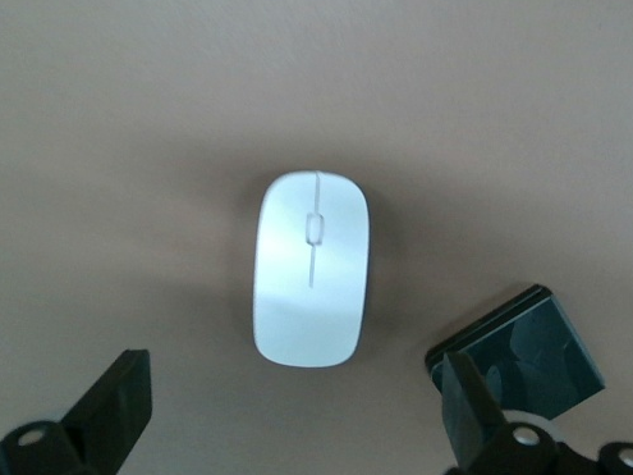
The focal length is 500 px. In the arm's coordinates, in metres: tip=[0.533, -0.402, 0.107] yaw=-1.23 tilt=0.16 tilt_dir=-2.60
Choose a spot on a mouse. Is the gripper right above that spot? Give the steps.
Mouse: pixel (315, 218)
Going straight down, the gripper lands at: (302, 250)
Gap right in the picture ≈ 0.007 m
Gap up in the picture ≈ 0.017 m
Picture right, in the arm's axes = (cos(yaw), sin(yaw)) = (cos(-1.23), sin(-1.23)) = (0.334, -0.942)
Picture up, in the arm's axes = (-sin(yaw), cos(yaw)) = (0.942, 0.334)
Move = gap right × picture right + gap up × picture up = 0.007 × (0.334, -0.942) + 0.017 × (0.942, 0.334) = (0.018, -0.001) m
Target = tip + move = (0.533, -0.402) + (0.018, -0.001) = (0.551, -0.403) m
Distance to move = √(0.018² + (-0.001)²) = 0.018 m
Lined up (within 0.02 m)? 0.018 < 0.02, so yes
